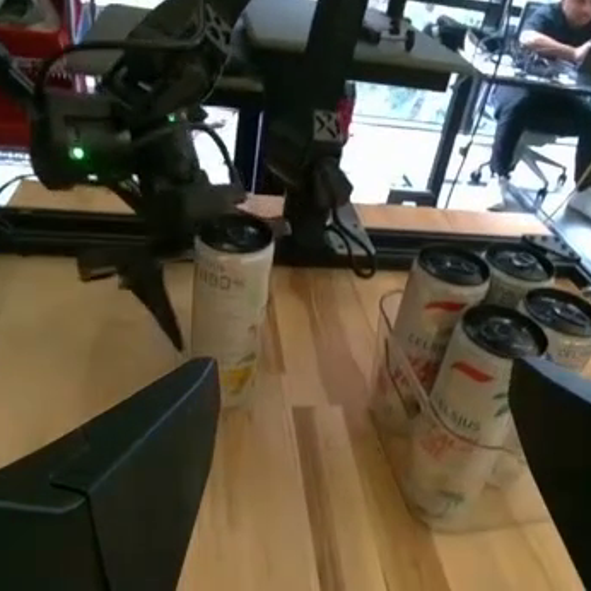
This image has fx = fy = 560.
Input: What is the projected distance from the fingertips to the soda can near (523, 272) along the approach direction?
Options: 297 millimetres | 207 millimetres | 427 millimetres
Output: 297 millimetres
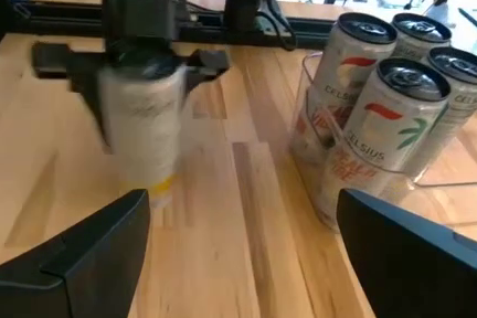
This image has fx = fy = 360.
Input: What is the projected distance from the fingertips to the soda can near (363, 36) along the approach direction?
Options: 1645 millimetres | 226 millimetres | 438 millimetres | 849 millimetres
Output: 226 millimetres
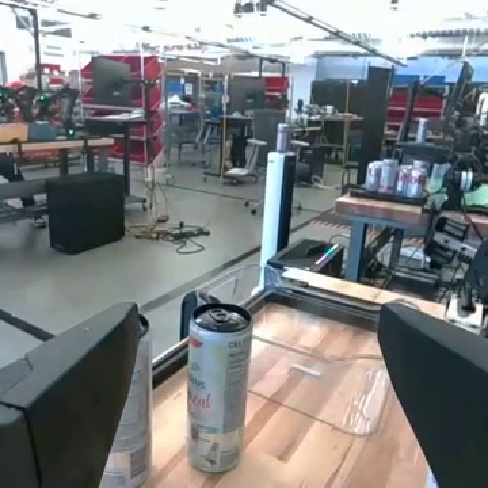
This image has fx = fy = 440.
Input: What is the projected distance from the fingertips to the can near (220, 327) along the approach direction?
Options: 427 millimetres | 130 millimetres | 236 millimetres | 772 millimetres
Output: 236 millimetres
